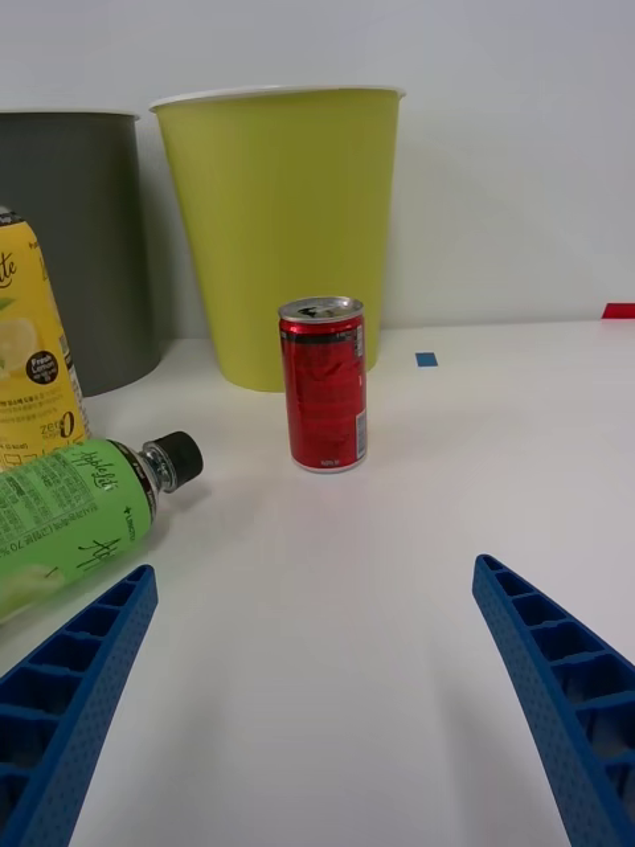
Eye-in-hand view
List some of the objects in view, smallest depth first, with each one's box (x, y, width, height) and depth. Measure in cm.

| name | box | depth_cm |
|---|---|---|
| green bottle | [0, 433, 204, 190] | 23.5 |
| red soda can | [279, 296, 87, 176] | 30.0 |
| yellow bottle | [0, 206, 90, 264] | 32.9 |
| yellow-green bin | [151, 86, 252, 304] | 37.8 |
| dark gray bin | [0, 110, 160, 286] | 39.5 |

